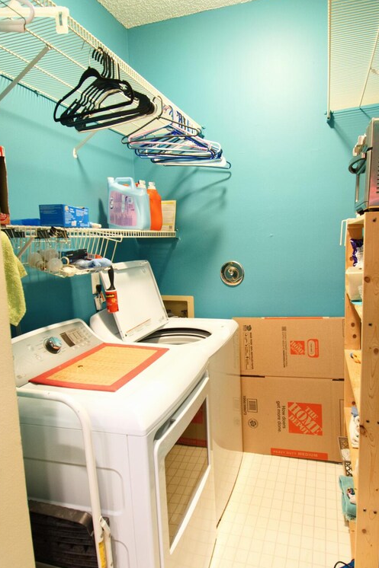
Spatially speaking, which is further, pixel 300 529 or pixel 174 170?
pixel 174 170

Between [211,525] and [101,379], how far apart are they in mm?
954

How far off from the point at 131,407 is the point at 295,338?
153 cm

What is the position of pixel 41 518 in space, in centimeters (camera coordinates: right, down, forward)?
(-45, 73, 110)

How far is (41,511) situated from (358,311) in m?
1.44

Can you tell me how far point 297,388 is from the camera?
7.55 ft

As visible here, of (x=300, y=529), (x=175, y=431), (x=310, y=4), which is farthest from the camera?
(x=310, y=4)

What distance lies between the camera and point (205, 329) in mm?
2138

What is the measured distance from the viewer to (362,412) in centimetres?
133

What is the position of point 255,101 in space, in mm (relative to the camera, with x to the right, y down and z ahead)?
(449, -1239, 2353)

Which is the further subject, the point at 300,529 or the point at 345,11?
the point at 300,529

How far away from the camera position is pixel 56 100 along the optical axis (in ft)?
6.01

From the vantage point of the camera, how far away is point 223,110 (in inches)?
95.5

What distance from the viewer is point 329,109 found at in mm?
2104

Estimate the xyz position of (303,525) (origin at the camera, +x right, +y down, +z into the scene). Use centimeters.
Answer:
(60, 127, 179)

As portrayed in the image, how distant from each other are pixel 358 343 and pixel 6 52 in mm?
2209

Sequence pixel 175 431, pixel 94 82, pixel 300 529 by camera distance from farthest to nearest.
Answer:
pixel 300 529
pixel 94 82
pixel 175 431

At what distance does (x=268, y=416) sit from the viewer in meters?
2.37

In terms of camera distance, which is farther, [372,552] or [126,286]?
[126,286]

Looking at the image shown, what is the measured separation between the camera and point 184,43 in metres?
2.45

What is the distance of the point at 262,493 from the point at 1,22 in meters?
2.42

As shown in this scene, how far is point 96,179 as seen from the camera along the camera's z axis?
7.36 feet

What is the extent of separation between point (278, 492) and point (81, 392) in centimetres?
151
